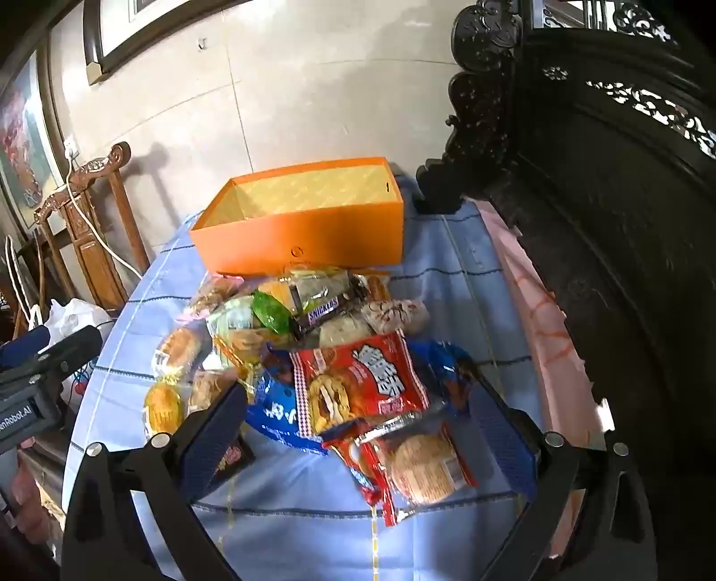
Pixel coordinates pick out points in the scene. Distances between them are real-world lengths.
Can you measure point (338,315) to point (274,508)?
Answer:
About 0.244 meters.
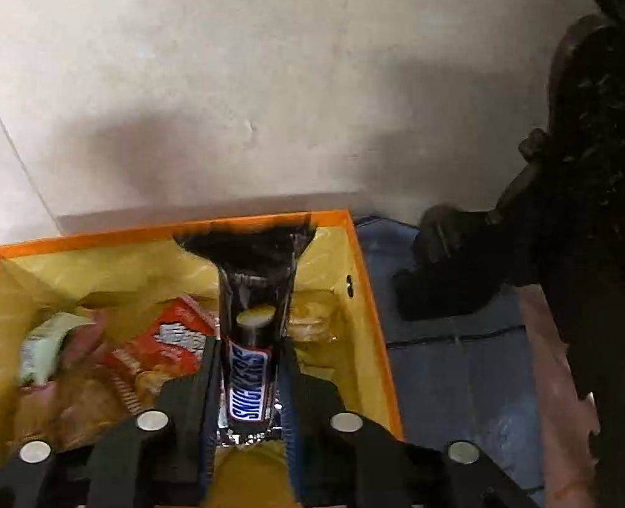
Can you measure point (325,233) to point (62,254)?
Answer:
About 0.240 meters.
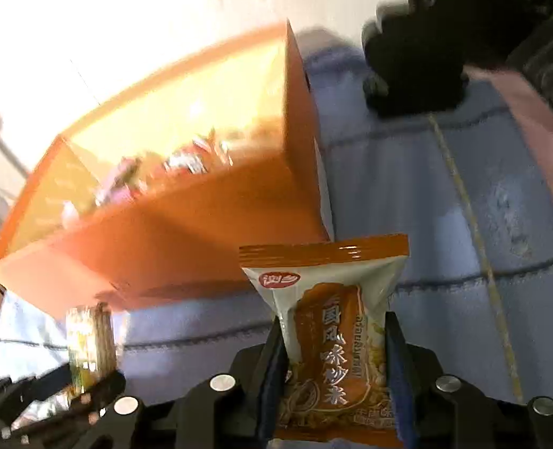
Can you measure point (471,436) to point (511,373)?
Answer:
About 0.131 meters.
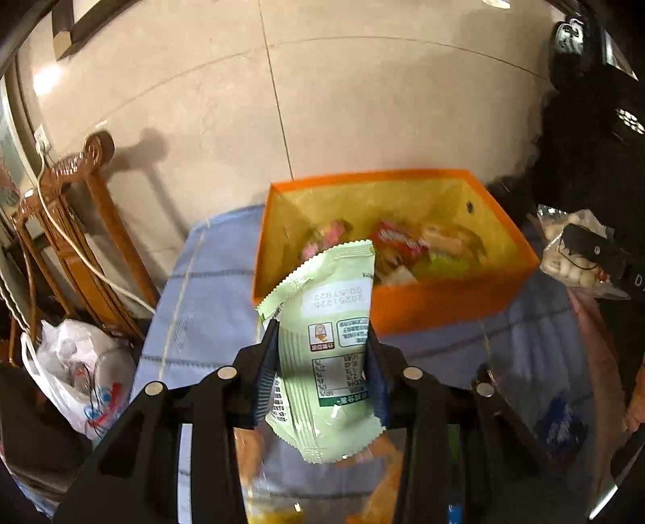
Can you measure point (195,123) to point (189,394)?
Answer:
About 0.436 meters.
